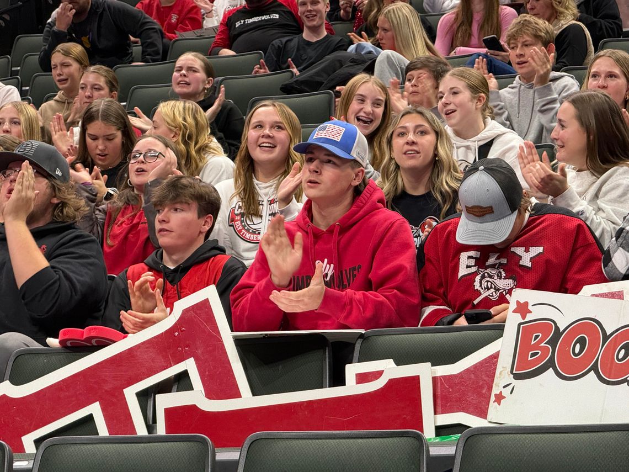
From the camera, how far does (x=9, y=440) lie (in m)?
5.09

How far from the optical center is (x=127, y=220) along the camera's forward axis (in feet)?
24.3

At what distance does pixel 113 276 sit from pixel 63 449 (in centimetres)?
285

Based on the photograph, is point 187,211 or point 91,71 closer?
point 187,211

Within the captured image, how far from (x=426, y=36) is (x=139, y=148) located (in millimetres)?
3708

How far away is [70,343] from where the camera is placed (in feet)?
17.4

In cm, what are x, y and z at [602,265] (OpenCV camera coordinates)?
(85, 9, 529)

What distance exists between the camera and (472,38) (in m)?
11.0

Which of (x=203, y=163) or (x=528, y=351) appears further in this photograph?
(x=203, y=163)

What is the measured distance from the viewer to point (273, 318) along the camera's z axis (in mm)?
5355

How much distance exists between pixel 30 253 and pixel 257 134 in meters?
1.73

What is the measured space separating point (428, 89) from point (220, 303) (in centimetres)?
389

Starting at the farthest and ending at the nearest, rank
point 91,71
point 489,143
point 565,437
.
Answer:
point 91,71 > point 489,143 > point 565,437

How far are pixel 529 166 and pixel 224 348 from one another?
153 cm

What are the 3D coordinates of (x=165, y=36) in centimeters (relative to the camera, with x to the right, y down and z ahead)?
(-114, -152, 1375)

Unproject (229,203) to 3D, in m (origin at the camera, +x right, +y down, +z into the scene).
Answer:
(-0.35, -0.13, 7.48)

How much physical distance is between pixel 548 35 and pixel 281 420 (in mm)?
4814

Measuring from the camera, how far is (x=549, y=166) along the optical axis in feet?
19.8

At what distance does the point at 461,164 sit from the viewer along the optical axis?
25.3 ft

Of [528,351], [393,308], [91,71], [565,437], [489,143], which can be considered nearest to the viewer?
[565,437]

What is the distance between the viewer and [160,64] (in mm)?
12031

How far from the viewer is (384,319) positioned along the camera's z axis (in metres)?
5.33
